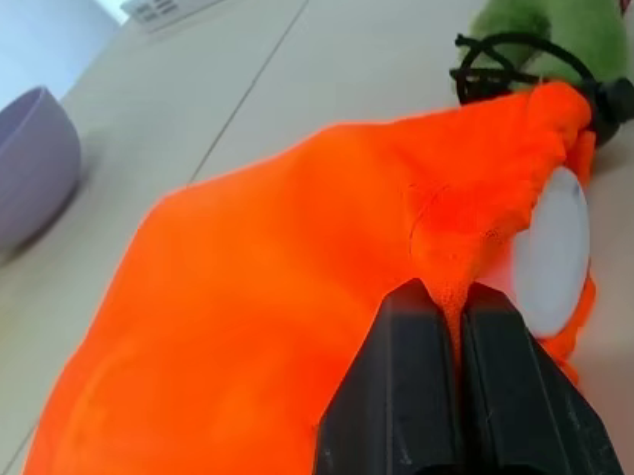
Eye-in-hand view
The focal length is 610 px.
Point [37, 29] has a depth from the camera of 92.5 cm.
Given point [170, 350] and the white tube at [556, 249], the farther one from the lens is point [170, 350].
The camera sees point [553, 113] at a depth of 12.3 cm.
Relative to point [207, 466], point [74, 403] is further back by 5.1 cm.
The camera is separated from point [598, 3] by 14.9 cm.
